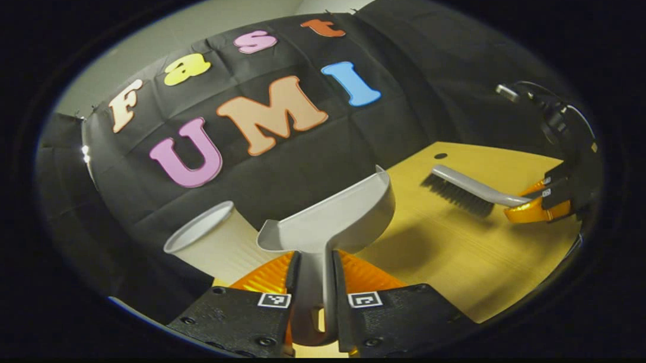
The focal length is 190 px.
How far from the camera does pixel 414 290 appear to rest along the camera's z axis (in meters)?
0.065

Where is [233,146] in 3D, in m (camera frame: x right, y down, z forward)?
(-0.290, -0.130, 0.550)

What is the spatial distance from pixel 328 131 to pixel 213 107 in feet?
1.349

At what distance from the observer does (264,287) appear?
7.9 centimetres

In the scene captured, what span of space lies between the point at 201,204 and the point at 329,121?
56.2cm

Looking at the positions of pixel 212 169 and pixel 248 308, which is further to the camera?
pixel 212 169

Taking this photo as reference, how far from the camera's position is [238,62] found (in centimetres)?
48.6

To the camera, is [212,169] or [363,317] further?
[212,169]

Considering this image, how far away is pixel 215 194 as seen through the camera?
57.1 cm

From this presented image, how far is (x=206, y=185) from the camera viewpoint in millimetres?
558

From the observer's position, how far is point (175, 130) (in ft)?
1.601

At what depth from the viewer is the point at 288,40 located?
49.7cm

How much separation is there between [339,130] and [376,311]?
0.622m

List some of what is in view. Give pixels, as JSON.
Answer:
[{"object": "desktop", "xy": [471, 248]}, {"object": "dustpan", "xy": [341, 218]}]

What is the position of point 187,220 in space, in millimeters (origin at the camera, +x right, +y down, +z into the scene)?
(-511, 171, 564)

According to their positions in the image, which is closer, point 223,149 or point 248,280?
point 248,280

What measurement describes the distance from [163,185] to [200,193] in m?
0.169

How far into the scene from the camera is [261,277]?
0.090 metres
